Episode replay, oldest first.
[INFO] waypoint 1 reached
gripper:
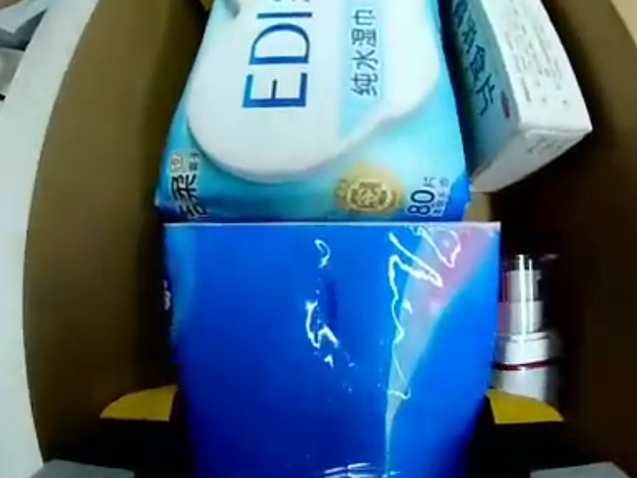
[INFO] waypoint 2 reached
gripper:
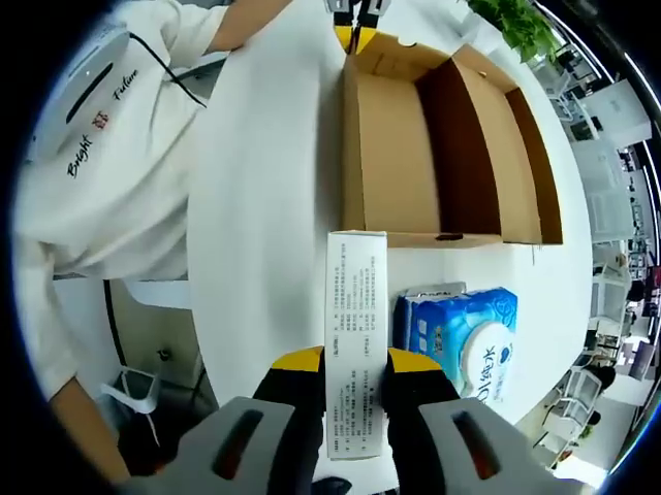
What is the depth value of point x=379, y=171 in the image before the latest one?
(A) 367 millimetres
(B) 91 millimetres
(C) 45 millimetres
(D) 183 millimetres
(B)
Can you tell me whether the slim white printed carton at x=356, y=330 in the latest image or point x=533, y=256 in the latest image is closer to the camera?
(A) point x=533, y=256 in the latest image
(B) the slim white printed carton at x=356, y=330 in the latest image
(B)
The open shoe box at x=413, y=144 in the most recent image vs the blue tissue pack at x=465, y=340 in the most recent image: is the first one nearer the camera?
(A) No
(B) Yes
(A)
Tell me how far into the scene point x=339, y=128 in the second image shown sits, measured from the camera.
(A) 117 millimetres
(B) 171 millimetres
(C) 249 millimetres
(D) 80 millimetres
(C)
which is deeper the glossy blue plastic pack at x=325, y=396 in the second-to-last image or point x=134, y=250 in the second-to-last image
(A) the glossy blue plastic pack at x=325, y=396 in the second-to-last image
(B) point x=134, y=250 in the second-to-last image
(B)
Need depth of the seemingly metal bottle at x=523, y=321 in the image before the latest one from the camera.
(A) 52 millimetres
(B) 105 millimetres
(B)
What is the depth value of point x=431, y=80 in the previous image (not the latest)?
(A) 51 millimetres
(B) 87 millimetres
(B)
